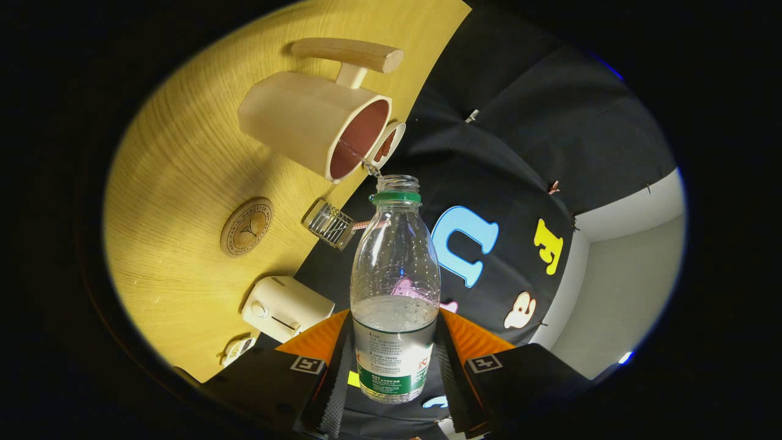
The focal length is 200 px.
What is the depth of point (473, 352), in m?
0.075
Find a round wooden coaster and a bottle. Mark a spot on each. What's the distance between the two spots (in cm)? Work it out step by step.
Round wooden coaster: pixel (248, 222), depth ≈ 20.3 cm
Bottle: pixel (394, 278), depth ≈ 10.6 cm
Gap in the image plane ≈ 19.0 cm
Depth gap = 20.3 - 10.6 = 9.7 cm
Total distance = sqrt(gap in the image plane^2 + depth gap^2) = sqrt(19.0^2 + 9.7^2) = 21.3 cm
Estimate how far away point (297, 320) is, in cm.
28.2
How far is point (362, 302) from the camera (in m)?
0.109
